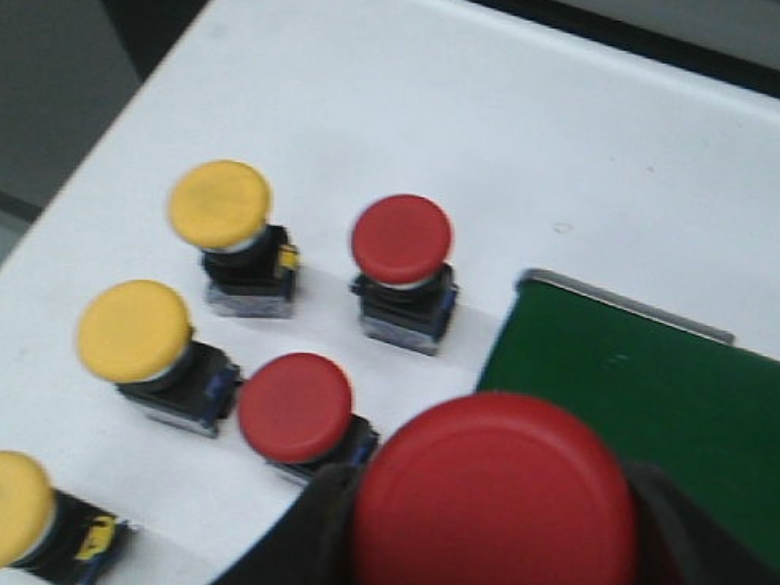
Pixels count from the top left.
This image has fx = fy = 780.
What distance separates the yellow button at (218, 209) from the camera? Measure in millimeters.

288

Does a 54 millimeters opening suffice to grasp the yellow button at (218, 209) across its width? Return a boolean.

true

